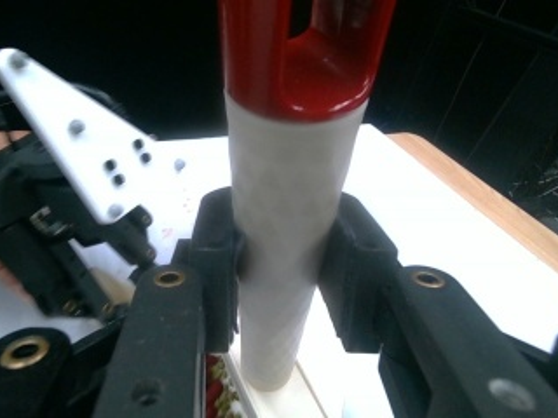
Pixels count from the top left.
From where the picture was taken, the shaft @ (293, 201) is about 3.0 inches away.
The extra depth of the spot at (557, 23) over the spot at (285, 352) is 37.2 inches.
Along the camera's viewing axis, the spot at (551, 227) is 66.6 inches out.
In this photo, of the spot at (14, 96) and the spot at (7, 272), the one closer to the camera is the spot at (14, 96).
